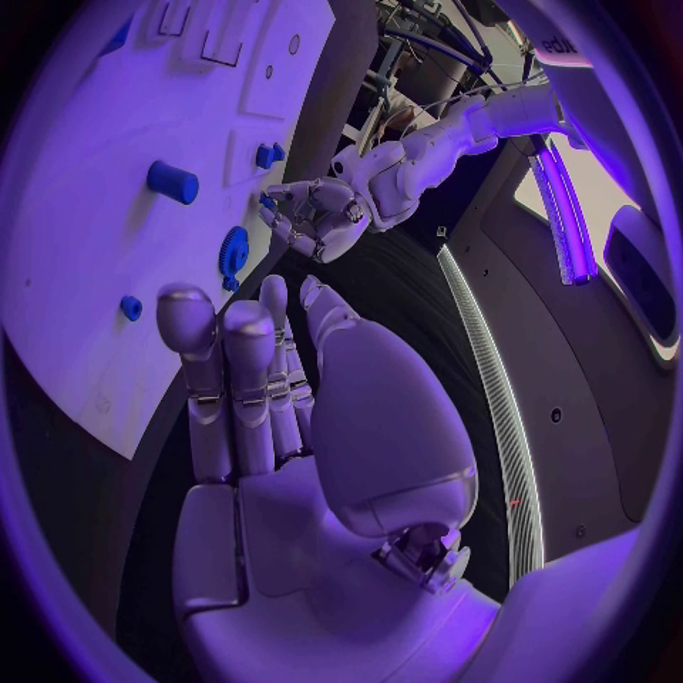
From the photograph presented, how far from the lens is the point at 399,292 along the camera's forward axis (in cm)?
148.2

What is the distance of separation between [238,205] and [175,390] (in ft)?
0.74

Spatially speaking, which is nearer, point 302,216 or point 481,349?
point 302,216

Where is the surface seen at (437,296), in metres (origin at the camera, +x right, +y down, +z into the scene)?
(1.102, -0.384, 1.891)

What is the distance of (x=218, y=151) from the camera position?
12.9 cm

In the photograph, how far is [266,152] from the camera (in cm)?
18.2

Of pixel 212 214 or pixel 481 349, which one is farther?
pixel 481 349

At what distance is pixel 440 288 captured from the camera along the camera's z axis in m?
2.11

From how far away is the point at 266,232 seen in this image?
343 mm

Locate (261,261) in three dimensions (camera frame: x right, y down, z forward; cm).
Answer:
(-17.4, -14.8, 40.9)

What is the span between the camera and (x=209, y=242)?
18.7 centimetres

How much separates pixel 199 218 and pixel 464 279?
2.92 metres

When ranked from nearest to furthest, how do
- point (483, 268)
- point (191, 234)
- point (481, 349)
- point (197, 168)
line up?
point (197, 168) < point (191, 234) < point (481, 349) < point (483, 268)

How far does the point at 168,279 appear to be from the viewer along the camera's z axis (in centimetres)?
14.0

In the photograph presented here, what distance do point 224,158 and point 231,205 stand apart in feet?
0.19

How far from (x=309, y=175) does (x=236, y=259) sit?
1.214ft

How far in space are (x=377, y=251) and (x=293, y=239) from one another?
5.346 feet

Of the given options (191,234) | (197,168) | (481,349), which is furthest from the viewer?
(481,349)

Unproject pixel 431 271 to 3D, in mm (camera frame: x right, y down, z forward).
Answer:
(1273, -744, 2299)

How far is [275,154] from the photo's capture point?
0.21 m

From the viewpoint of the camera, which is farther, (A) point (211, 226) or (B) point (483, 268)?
(B) point (483, 268)

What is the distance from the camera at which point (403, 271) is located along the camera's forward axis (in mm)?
1768

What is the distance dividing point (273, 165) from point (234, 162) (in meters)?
0.12
